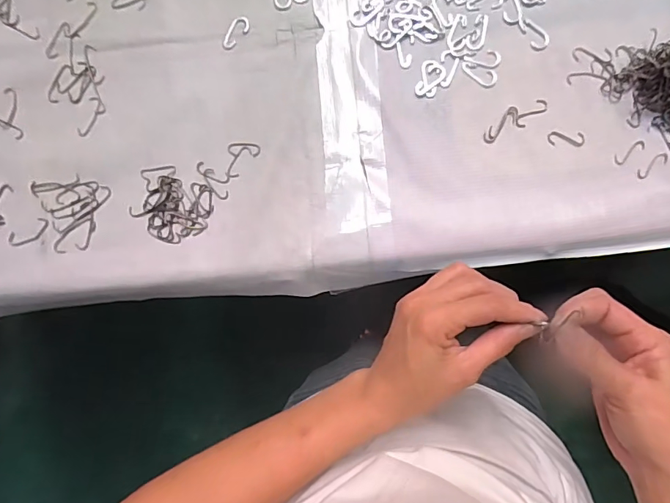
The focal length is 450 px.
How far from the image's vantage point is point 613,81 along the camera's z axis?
440 millimetres

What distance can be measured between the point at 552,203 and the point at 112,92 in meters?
0.466

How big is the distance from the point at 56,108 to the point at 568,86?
525 mm

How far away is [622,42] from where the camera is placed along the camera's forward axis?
0.442 m

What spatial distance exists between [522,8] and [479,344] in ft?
1.182

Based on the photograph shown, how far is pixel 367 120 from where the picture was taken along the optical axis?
1.545 feet

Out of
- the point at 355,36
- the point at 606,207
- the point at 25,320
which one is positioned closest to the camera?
the point at 606,207

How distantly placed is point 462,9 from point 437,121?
115 millimetres

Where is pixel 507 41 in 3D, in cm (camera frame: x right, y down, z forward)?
(17.5, -21.0, 45.8)

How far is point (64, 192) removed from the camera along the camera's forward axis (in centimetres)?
49.9

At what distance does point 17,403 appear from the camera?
1376 millimetres

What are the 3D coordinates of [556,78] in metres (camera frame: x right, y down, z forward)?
(0.223, -0.172, 0.450)

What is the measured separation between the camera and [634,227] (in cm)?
42.9

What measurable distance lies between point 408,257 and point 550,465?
223 mm

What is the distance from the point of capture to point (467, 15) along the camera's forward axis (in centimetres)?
46.5

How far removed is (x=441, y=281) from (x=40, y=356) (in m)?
1.440

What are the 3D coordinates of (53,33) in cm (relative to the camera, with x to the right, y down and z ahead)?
(-28.9, -22.5, 51.8)

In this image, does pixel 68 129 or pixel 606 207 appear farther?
pixel 68 129

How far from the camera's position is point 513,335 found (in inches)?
11.25

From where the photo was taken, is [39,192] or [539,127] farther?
[39,192]

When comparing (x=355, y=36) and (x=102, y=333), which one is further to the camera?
(x=102, y=333)

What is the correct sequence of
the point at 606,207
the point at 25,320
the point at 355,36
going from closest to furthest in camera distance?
the point at 606,207 < the point at 355,36 < the point at 25,320

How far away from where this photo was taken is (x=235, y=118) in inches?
19.09
